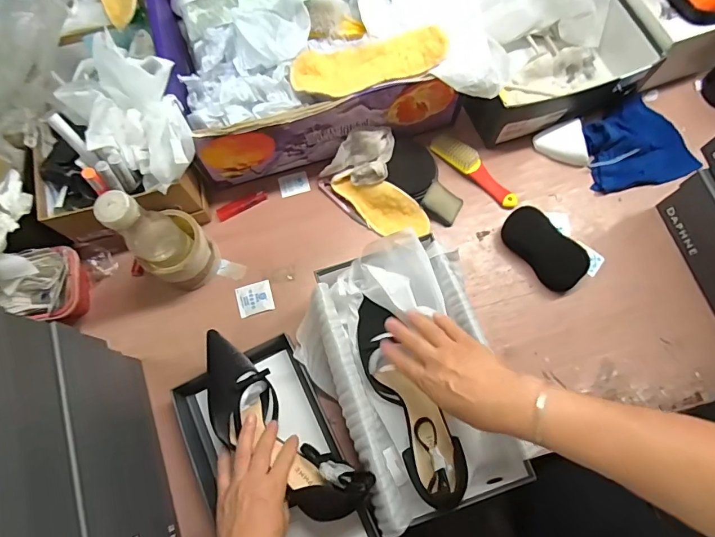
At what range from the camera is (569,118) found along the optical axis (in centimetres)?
67.2

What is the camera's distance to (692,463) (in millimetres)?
303

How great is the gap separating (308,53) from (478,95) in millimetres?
226

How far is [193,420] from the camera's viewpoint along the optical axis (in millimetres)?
569

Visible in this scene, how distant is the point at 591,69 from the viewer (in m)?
0.714

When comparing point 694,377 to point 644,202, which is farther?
point 644,202

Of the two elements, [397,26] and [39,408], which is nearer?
[39,408]

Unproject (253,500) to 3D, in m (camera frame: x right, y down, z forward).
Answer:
(-0.105, 0.233, 0.438)

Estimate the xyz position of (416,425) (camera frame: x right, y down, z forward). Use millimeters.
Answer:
(67, 178, 497)

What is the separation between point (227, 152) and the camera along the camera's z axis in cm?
60.4

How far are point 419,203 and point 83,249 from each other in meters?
0.481

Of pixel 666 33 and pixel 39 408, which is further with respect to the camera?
pixel 666 33

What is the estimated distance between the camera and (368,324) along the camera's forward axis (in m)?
0.553

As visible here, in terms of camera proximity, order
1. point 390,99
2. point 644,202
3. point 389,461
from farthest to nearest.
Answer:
point 644,202 > point 390,99 > point 389,461

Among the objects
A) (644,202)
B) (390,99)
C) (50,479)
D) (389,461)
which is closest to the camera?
(50,479)

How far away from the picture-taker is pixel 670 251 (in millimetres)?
632

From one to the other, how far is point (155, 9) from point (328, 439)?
2.064ft

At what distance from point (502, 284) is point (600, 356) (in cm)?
15.9

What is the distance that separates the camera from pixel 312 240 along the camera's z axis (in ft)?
2.137

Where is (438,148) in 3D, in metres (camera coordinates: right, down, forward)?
(0.124, -0.184, 0.669)

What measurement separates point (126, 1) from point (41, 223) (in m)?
0.346

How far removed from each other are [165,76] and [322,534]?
59.1 centimetres

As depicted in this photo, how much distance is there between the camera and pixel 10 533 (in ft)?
0.965
